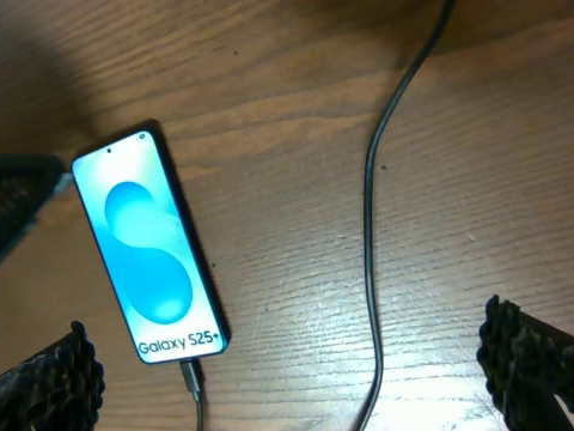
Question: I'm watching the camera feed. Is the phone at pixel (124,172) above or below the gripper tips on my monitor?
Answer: above

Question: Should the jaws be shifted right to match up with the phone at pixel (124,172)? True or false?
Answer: false

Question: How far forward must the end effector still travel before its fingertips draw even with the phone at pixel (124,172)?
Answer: 17.3 cm

